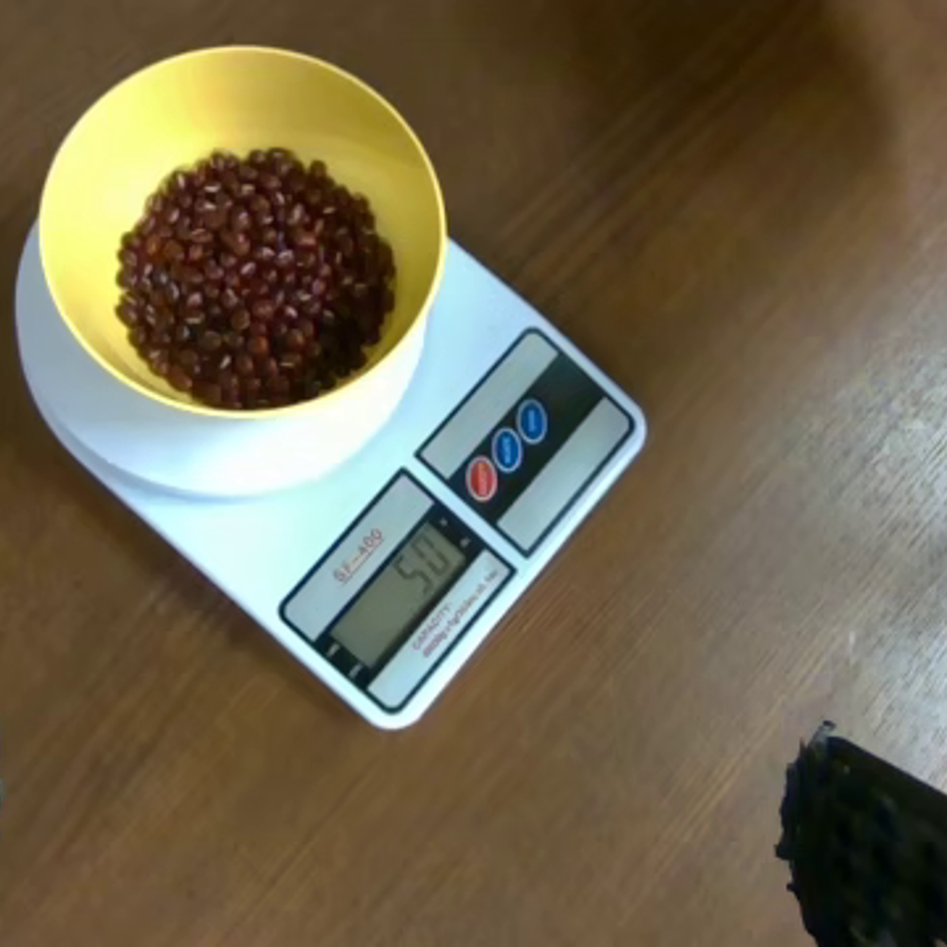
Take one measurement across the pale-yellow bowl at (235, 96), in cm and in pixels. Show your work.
Physical span ~ 12.0 cm
Opposite edges: (40, 232), (445, 232)
Span in pixels = 445 - 40 = 405 px
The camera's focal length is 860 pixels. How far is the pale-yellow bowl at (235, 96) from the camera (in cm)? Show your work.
Distance = focal length * physical span / span in pixels = 860 * 12.0 / 405 = 25.5 cm
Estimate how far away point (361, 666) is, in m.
0.296
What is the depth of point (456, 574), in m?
0.306
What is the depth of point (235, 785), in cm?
30.3
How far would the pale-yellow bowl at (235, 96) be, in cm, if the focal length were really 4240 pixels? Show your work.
Distance = focal length * physical span / span in pixels = 4240 * 12.0 / 405 = 125.6 cm
